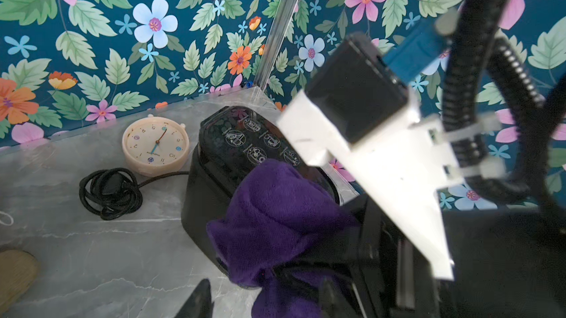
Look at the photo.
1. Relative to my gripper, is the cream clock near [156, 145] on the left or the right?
Left.
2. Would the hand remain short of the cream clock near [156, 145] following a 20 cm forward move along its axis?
Yes.
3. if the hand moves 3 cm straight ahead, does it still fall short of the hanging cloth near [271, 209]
Yes.
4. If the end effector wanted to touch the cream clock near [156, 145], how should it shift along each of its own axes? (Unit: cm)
Left 23.4 cm / down 9.3 cm / forward 36.4 cm.
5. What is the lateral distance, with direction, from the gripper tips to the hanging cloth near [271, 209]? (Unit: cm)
Right 0.1 cm.
